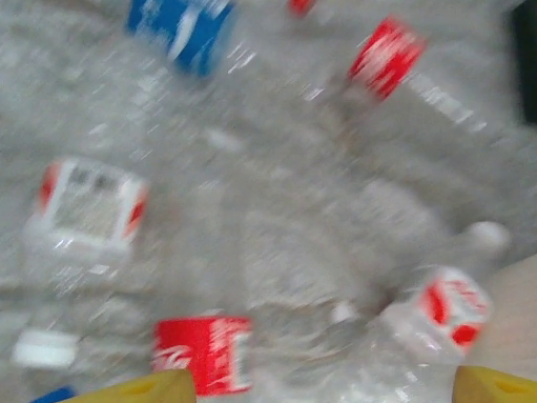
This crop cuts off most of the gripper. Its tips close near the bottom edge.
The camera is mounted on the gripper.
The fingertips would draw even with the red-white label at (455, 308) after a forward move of 7.1 inches.
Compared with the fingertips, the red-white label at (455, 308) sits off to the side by 3.9 inches right.
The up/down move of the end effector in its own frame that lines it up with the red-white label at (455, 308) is 4.1 inches down.
